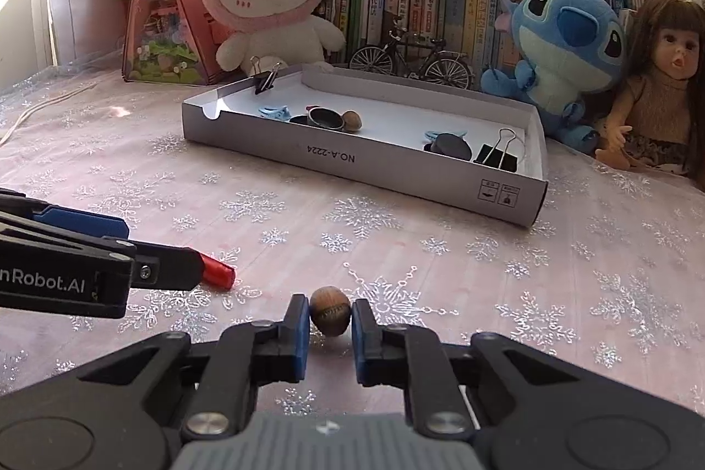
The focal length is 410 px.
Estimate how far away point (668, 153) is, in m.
0.362
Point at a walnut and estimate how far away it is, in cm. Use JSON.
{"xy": [330, 312], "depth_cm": 13.2}
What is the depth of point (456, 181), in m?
0.264
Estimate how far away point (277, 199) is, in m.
0.276
